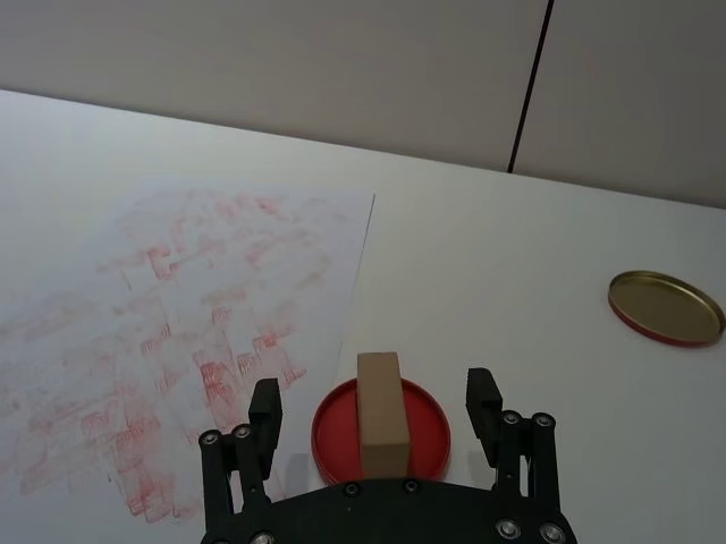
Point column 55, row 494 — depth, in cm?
18.1
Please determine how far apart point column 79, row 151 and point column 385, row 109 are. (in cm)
29.1
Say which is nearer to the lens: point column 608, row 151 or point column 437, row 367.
point column 437, row 367
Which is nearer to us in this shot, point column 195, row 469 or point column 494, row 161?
point column 195, row 469
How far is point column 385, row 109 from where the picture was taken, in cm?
42.6
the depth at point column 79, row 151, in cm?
41.6
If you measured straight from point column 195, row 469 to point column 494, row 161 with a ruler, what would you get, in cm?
36.4
